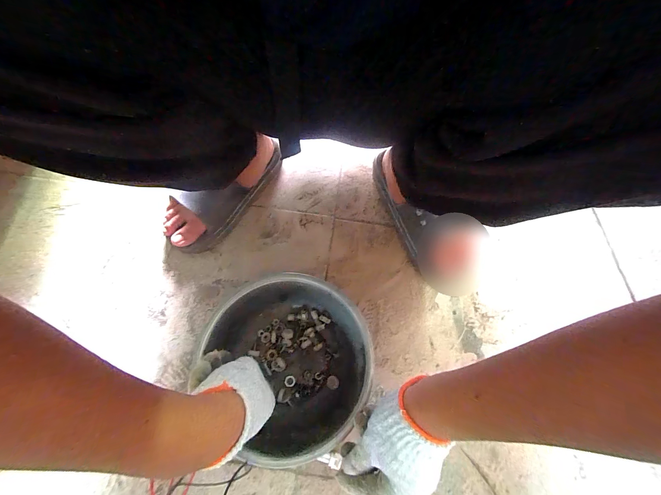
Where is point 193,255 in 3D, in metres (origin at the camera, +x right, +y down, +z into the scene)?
(-0.239, 0.015, 0.508)

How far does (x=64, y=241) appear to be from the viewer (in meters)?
0.524

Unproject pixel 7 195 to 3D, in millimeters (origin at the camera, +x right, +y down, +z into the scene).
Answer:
(-623, -101, 558)

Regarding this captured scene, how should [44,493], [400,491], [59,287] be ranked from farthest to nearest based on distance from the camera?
[59,287], [44,493], [400,491]

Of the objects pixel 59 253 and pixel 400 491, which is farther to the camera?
pixel 59 253

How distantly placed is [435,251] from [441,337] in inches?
5.57

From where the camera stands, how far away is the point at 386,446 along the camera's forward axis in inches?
10.45

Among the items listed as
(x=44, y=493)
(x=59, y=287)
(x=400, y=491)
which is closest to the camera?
(x=400, y=491)

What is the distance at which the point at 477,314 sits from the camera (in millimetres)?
489

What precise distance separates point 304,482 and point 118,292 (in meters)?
0.413

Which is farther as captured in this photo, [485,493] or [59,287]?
[59,287]

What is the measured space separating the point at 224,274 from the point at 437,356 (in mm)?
381

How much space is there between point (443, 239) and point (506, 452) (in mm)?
322

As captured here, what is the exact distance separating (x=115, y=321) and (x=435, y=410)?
49.5 centimetres

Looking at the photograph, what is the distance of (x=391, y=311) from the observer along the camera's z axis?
48.6cm

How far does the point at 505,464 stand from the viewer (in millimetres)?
414

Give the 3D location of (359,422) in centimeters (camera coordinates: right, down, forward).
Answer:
(3.3, 19.7, 32.7)

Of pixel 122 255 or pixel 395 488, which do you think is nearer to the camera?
pixel 395 488

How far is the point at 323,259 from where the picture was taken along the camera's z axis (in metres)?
0.522

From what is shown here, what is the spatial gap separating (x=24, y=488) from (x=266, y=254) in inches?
17.90

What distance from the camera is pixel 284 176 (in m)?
0.576

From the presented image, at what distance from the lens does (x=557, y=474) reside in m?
0.410

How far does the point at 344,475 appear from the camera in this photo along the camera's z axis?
31.0cm
